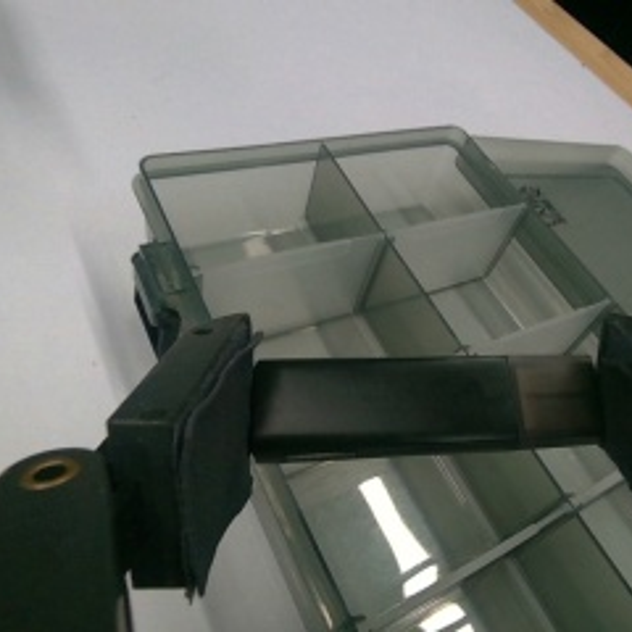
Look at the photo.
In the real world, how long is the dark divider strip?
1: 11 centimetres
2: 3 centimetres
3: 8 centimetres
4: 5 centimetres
4: 5 centimetres
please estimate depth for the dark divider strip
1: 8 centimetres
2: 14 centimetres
1: 8 centimetres
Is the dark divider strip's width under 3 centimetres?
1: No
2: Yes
2: Yes
